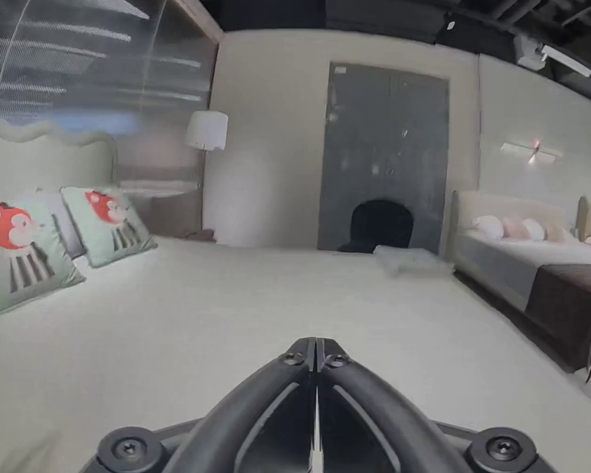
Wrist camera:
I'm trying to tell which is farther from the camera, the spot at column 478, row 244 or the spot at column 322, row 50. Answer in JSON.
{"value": "spot at column 322, row 50"}
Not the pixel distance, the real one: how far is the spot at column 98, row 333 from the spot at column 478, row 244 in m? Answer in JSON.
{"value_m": 2.75}
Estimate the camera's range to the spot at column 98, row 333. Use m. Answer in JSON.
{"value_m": 0.51}
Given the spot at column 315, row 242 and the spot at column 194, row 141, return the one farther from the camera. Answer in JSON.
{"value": "spot at column 315, row 242"}
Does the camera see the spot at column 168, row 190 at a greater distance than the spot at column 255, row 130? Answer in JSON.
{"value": false}
